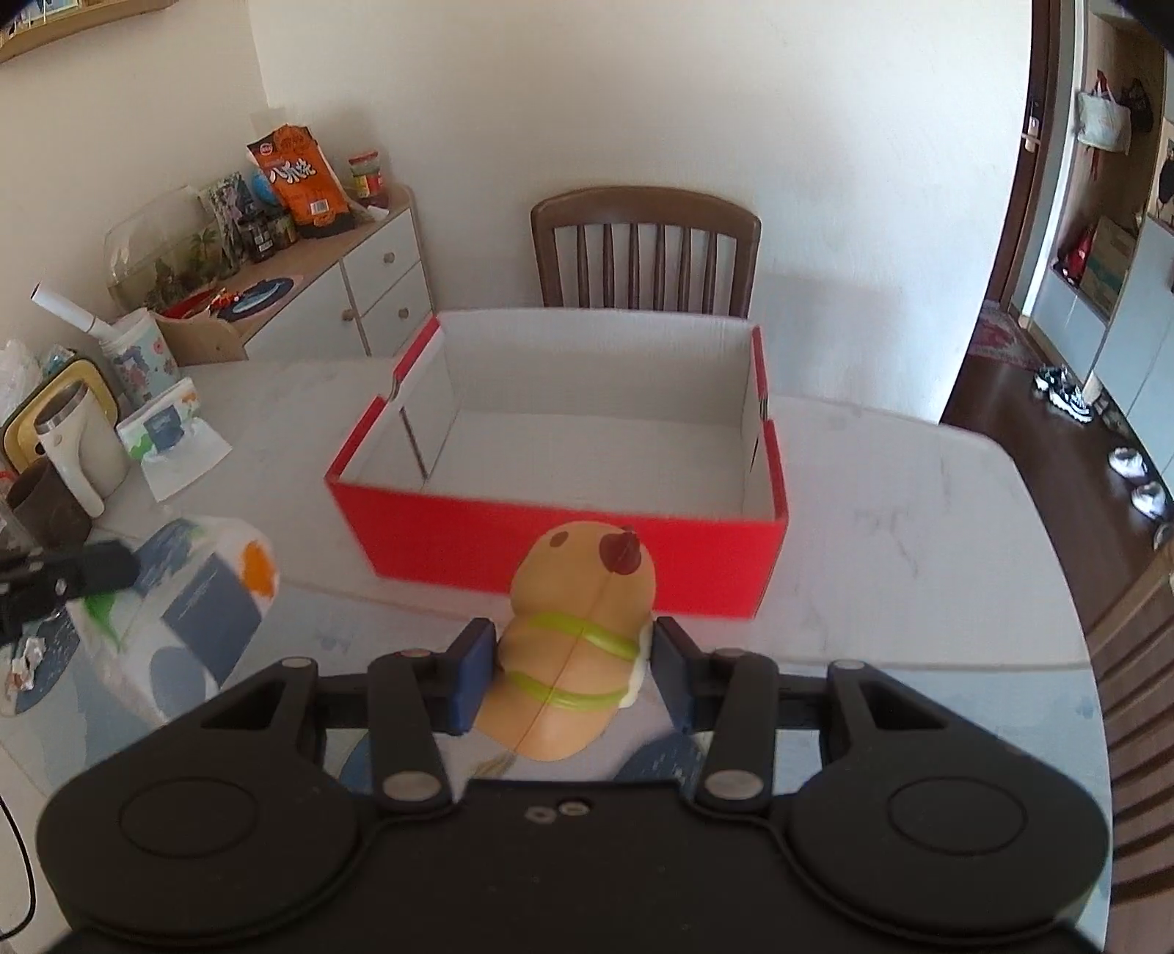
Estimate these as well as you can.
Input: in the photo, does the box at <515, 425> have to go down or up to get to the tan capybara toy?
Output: Down.
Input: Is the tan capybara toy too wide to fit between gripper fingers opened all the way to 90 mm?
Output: No.
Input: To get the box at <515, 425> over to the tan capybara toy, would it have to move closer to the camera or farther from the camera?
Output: Closer.
